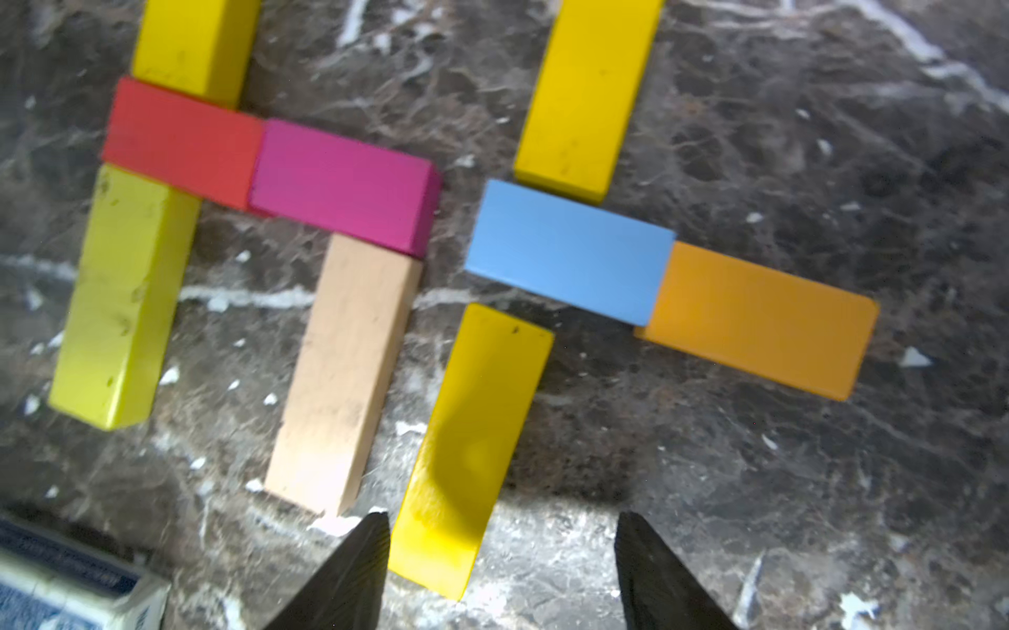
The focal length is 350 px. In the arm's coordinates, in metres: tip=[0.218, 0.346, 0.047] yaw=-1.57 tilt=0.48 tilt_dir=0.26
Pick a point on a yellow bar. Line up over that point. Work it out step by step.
Yellow bar: pixel (502, 348)
Going straight down, the gripper lands at: (514, 471)
Error right in the picture ≈ -0.003 m
Error up in the picture ≈ 0.043 m
Picture right, in the arm's axes = (cos(yaw), sin(yaw)) = (cos(-1.57), sin(-1.57)) = (0.001, -1.000)
Picture up, in the arm's axes = (-sin(yaw), cos(yaw)) = (1.000, 0.001)
Move = error right · picture right + error up · picture up = -0.003 · (0.001, -1.000) + 0.043 · (1.000, 0.001) = (0.043, 0.003) m
Goal = tip + move = (0.218, 0.346) + (0.043, 0.003) = (0.261, 0.349) m
Distance to move = √(0.043² + 0.003²) = 0.043 m
Lined up already (within 0.02 m)? 0.043 ≥ 0.02, so no
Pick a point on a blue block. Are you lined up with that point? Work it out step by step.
Blue block: pixel (558, 248)
Going straight down, the gripper lands at: (514, 471)
Error right in the picture ≈ 0.015 m
Error up in the picture ≈ 0.073 m
Picture right, in the arm's axes = (cos(yaw), sin(yaw)) = (cos(-1.57), sin(-1.57)) = (0.001, -1.000)
Picture up, in the arm's axes = (-sin(yaw), cos(yaw)) = (1.000, 0.001)
Move = error right · picture right + error up · picture up = 0.015 · (0.001, -1.000) + 0.073 · (1.000, 0.001) = (0.073, -0.015) m
Goal = tip + move = (0.218, 0.346) + (0.073, -0.015) = (0.291, 0.331) m
Distance to move = √(0.073² + (-0.015)²) = 0.075 m
Lined up (within 0.02 m)? 0.075 ≥ 0.02, so no
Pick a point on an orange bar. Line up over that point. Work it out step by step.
Orange bar: pixel (775, 324)
Going straight down, the gripper lands at: (514, 471)
Error right in the picture ≈ 0.078 m
Error up in the picture ≈ 0.051 m
Picture right, in the arm's axes = (cos(yaw), sin(yaw)) = (cos(-1.57), sin(-1.57)) = (0.001, -1.000)
Picture up, in the arm's axes = (-sin(yaw), cos(yaw)) = (1.000, 0.001)
Move = error right · picture right + error up · picture up = 0.078 · (0.001, -1.000) + 0.051 · (1.000, 0.001) = (0.051, -0.078) m
Goal = tip + move = (0.218, 0.346) + (0.051, -0.078) = (0.269, 0.268) m
Distance to move = √(0.051² + (-0.078)²) = 0.093 m
Lined up already (within 0.02 m)? 0.093 ≥ 0.02, so no
